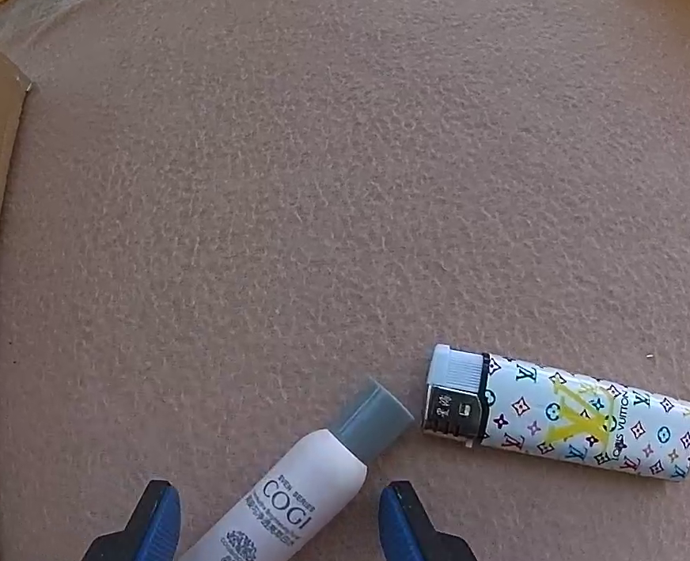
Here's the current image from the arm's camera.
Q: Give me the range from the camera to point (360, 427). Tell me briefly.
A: About 11.4 cm.
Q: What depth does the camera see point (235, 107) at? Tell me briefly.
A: The camera is 16.6 cm from point (235, 107).
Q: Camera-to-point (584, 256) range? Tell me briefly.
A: Point (584, 256) sits about 13.7 cm away.
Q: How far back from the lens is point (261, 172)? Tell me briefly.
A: Roughly 15.6 cm from the viewpoint.
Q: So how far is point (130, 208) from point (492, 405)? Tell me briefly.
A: About 13.1 cm apart.
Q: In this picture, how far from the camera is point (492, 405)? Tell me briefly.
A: Around 11.7 cm.
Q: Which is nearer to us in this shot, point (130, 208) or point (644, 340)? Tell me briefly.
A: Going with point (644, 340).
